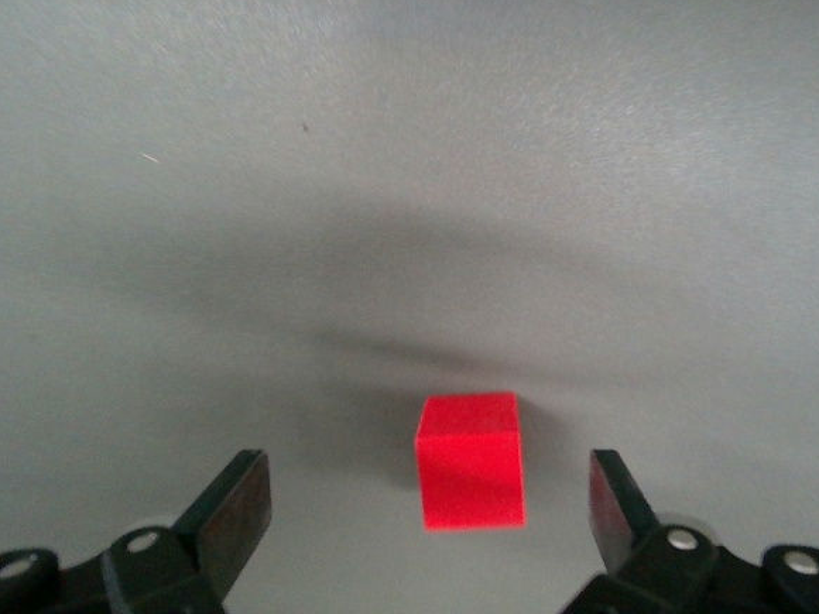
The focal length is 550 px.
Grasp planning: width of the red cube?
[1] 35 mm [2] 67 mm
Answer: [1] 35 mm
